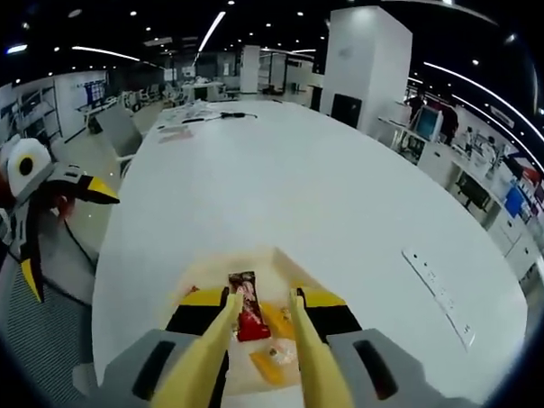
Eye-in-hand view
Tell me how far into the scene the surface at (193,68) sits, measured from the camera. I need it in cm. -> roughly 496.3 cm
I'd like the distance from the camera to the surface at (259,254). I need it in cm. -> roughly 27.5 cm
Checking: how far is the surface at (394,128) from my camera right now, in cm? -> roughly 262.1 cm
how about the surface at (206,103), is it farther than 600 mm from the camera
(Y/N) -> Y
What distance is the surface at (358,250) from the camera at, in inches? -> roughly 12.8 in
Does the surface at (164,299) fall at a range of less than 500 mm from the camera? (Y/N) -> Y
